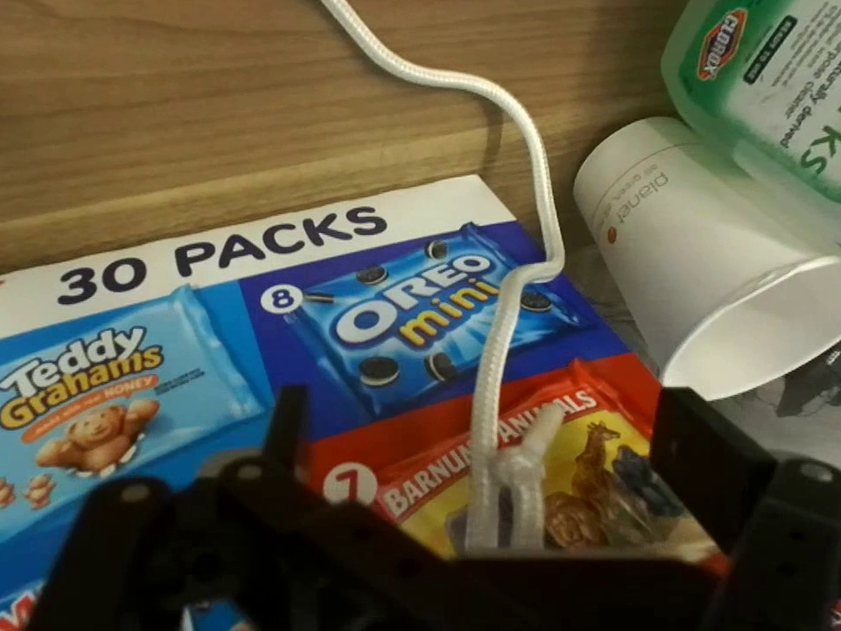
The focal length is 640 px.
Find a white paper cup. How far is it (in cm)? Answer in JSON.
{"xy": [747, 292], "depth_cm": 21.8}
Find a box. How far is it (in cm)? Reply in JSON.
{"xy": [97, 366], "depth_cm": 21.5}
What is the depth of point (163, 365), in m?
0.21
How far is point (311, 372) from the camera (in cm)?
20.8
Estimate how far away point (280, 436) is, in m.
0.13
